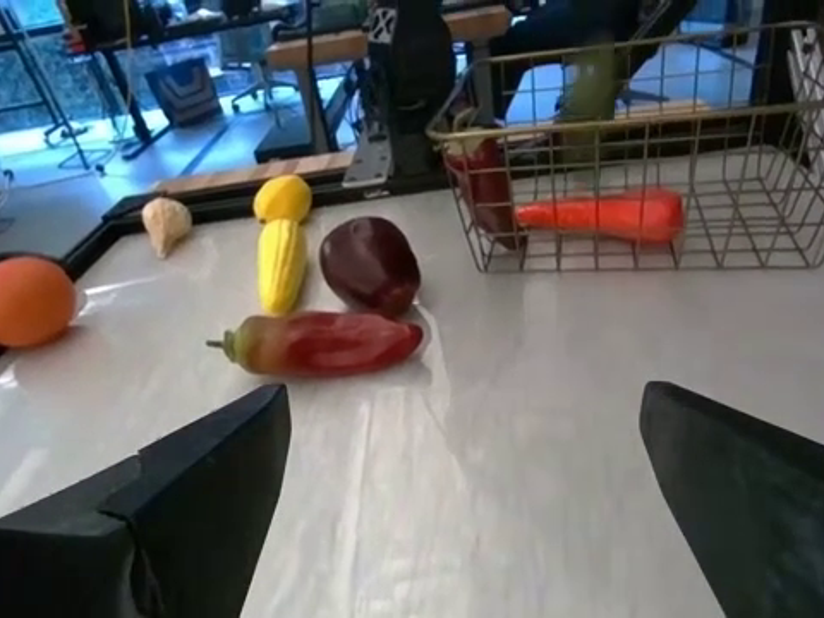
Numbering them 1 and 2 from the right in this photo, which gets number 1, the dark red pepper at pixel (311, 344) or the carrot?
Answer: the carrot
Is the dark red pepper at pixel (311, 344)'s center x pixel coordinate less than the carrot's?
Answer: yes
With y measured upward from the image's bottom edge, is the y of the carrot greater than the y of the dark red pepper at pixel (311, 344)?
Answer: yes
